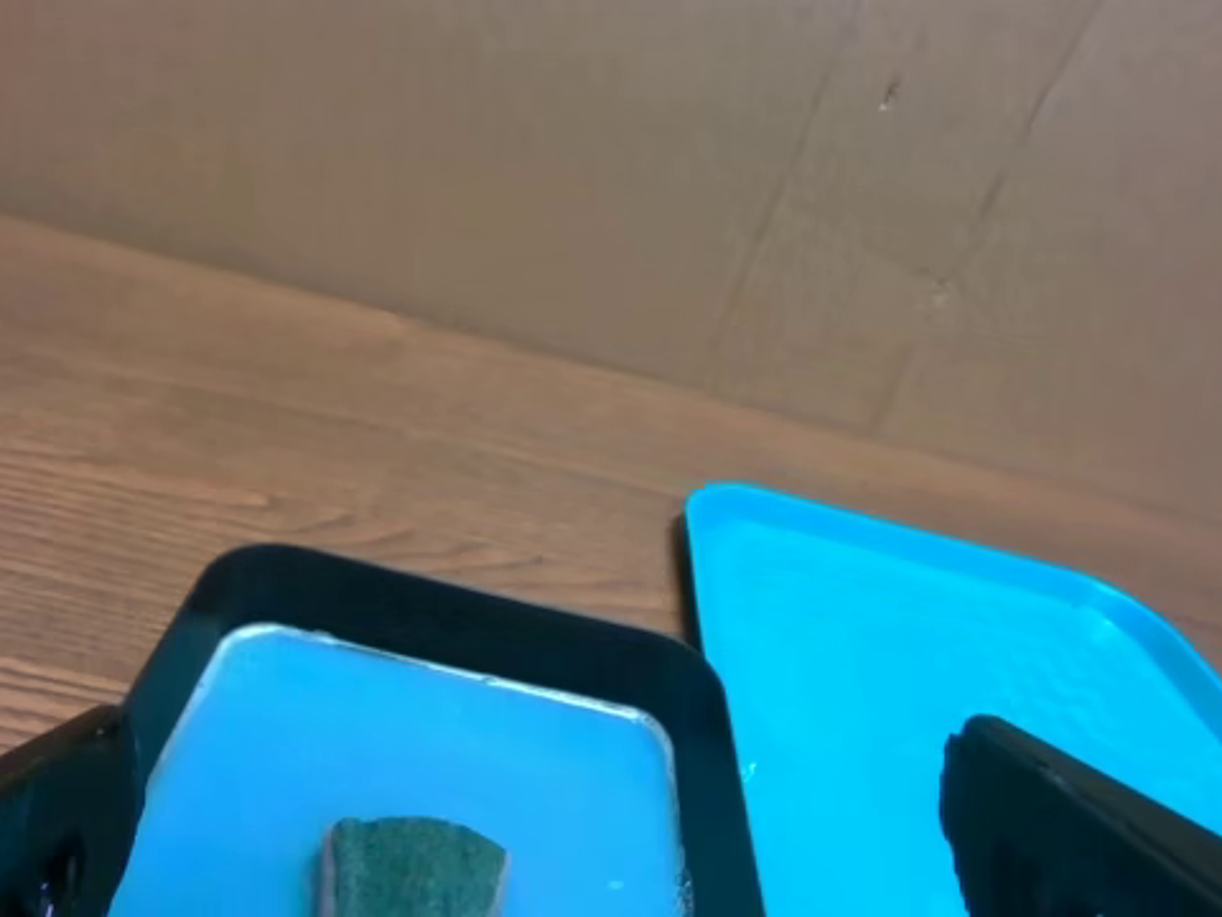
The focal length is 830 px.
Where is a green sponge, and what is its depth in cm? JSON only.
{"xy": [411, 869], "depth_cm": 22.7}
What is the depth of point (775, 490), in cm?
53.4
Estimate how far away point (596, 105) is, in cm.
54.6
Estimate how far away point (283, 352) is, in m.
0.51
